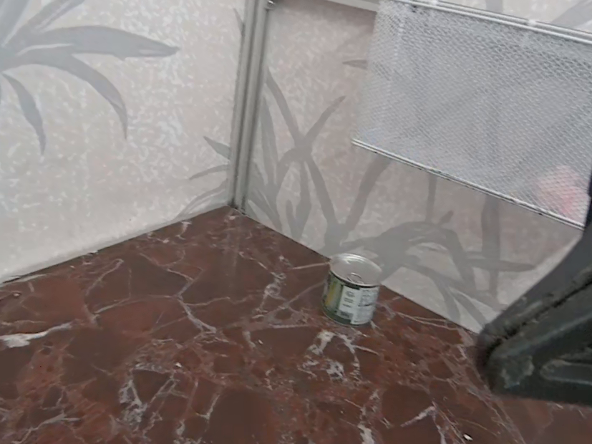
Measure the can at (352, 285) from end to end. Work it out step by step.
Physical span ≈ 9.2 cm
Opposite edges: (344, 323), (359, 255)
Span in the image = √((359 - 344)² + (323 - 255)²) = 70 px
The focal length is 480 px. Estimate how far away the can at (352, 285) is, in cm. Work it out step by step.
Distance from the camera = focal length · physical span / span in the image = 480 · 9.2 / 70 = 63.1 cm
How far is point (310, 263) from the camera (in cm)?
76.7
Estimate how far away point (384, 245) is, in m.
0.822
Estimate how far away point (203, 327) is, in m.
0.583
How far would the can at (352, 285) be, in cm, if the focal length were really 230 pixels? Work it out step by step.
Distance from the camera = focal length · physical span / span in the image = 230 · 9.2 / 70 = 30.2 cm
